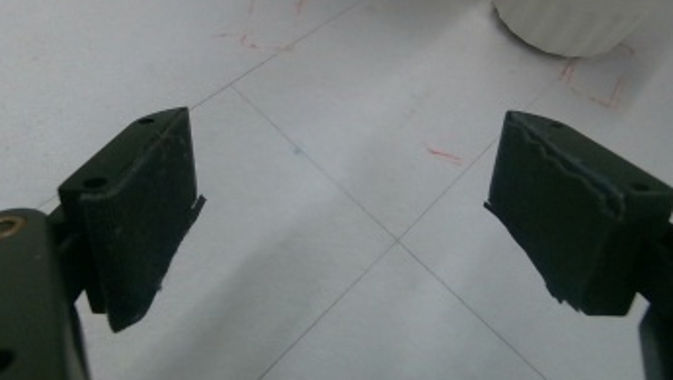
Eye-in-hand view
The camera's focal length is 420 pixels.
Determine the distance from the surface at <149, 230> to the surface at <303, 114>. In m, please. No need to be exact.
0.10
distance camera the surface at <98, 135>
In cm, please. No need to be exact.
16
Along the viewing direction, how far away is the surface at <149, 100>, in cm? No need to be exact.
17
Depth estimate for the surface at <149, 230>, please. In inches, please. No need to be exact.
3
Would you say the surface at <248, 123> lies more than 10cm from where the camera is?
Yes.
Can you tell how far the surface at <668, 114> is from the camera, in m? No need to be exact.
0.19
